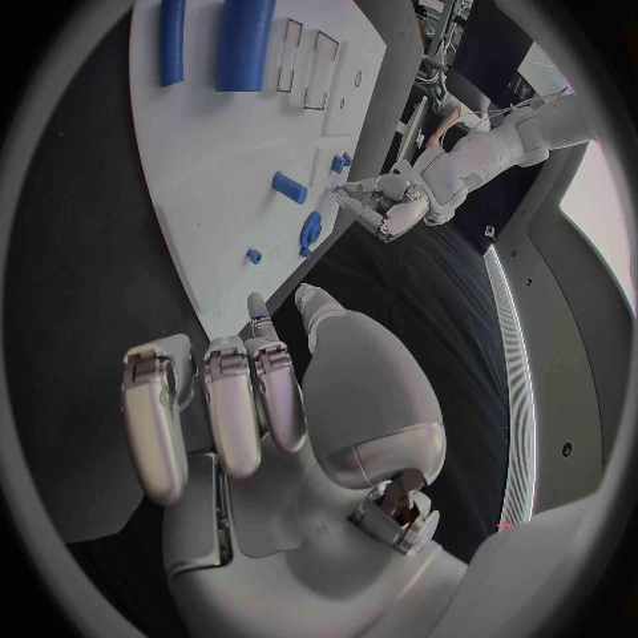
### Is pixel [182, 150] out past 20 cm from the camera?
No.

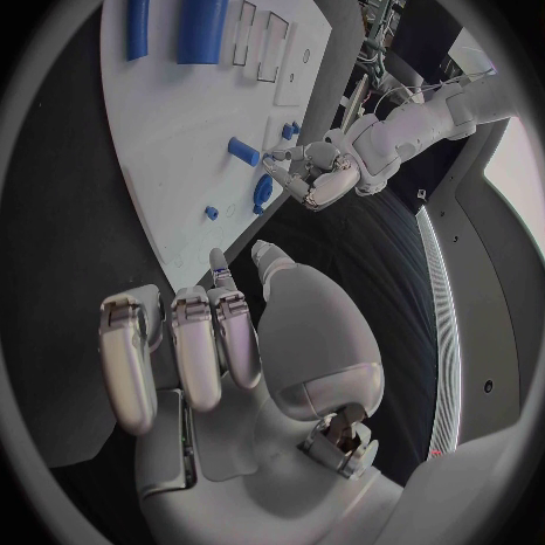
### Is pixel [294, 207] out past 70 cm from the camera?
Yes.

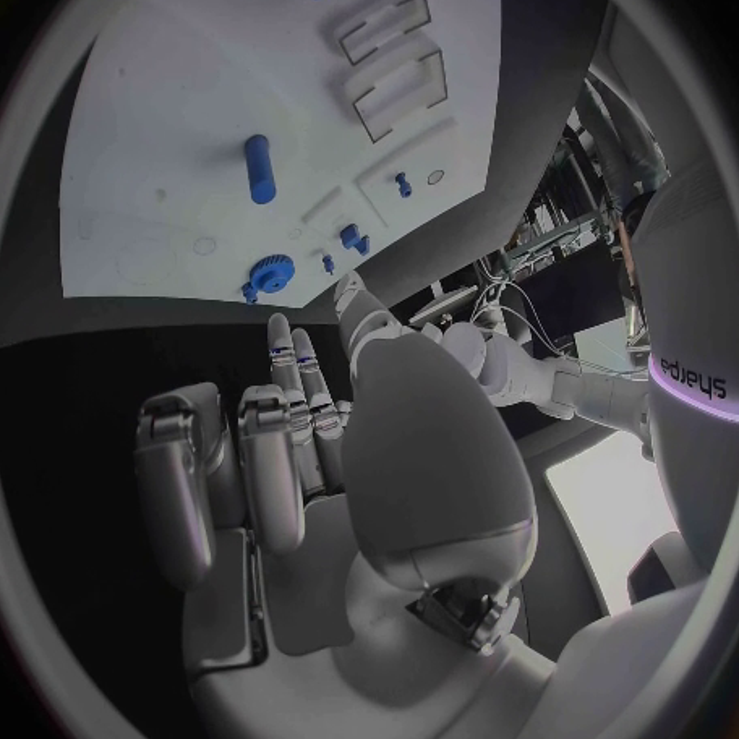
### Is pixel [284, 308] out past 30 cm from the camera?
Yes.

